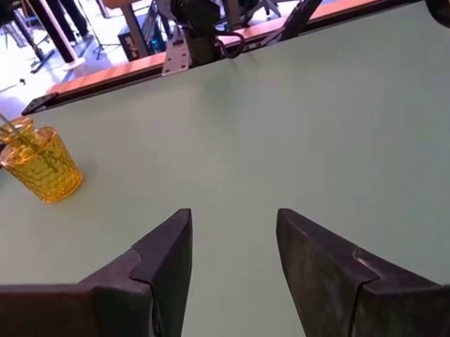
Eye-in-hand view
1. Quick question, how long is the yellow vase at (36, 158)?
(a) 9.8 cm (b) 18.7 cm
(a)
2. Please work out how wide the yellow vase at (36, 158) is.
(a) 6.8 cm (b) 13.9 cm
(a)
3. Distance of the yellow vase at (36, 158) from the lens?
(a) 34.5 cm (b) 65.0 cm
(a)
